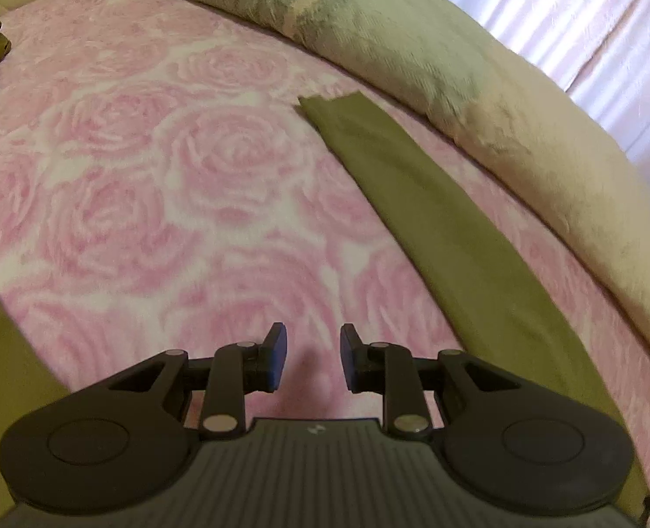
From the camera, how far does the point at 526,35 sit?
1.05 meters

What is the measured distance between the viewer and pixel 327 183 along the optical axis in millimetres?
271

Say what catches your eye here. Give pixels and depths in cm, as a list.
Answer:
- olive green garment [445,217]: 29.9 cm
- pink rose blanket [191,169]: 22.7 cm

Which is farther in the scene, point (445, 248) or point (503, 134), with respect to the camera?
point (503, 134)

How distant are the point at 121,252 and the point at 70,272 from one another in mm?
38

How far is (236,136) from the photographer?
260mm

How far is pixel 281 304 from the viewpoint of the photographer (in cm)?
20.5

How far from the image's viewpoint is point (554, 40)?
99.6 cm

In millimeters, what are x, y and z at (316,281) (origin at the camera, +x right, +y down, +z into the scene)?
(-6, 12, 222)

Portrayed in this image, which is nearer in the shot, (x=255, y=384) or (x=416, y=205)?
(x=255, y=384)

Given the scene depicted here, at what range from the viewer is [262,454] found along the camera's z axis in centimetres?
5.3

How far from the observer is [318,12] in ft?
1.12

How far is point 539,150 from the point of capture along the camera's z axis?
0.34 metres

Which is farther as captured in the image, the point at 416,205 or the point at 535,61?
the point at 535,61

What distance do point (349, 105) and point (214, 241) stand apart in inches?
9.04

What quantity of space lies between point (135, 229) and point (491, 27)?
1701mm

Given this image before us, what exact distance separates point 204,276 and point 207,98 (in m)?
0.19

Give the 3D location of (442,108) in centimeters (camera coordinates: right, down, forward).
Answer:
(14.8, -19.3, 35.5)
